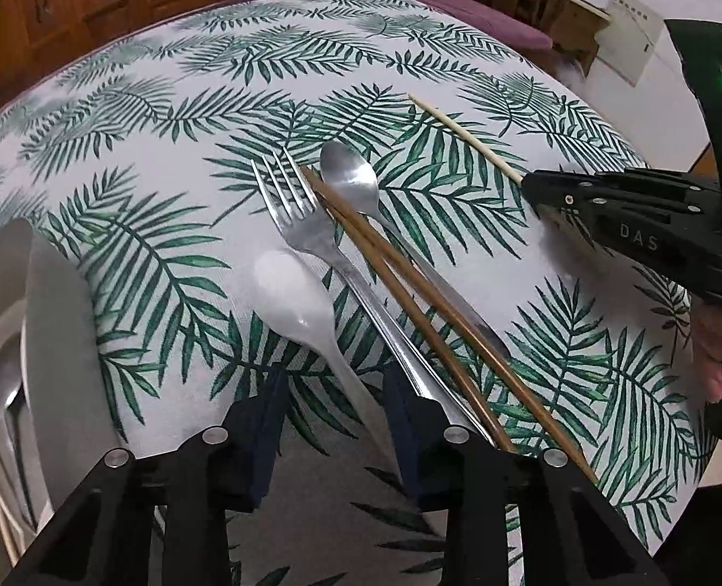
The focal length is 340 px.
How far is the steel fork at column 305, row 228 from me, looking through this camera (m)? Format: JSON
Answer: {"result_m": 0.165}
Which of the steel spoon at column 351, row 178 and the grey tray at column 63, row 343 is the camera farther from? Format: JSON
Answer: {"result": "steel spoon"}
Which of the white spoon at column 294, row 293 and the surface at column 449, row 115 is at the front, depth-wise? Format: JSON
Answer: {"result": "white spoon at column 294, row 293"}
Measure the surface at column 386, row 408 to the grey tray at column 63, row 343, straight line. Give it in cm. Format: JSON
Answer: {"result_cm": 12.7}
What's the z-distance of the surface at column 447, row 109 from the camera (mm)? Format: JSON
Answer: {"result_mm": 233}
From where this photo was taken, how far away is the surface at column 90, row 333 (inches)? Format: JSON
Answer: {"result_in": 4.8}
